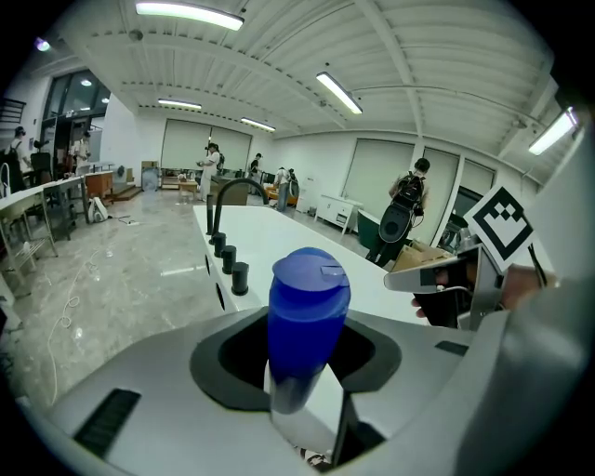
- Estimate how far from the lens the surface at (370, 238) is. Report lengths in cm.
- The camera is 275.4 cm from the surface at (370, 238).
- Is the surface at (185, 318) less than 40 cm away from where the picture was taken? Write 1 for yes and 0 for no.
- 0
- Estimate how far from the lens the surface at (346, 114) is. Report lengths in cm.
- I'd estimate 271.7 cm.
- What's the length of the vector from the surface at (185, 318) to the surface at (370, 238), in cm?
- It's about 314.4 cm.
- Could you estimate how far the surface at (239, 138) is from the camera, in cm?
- The surface at (239, 138) sits about 456.9 cm away.
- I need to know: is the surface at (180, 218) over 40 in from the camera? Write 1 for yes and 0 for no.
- 1
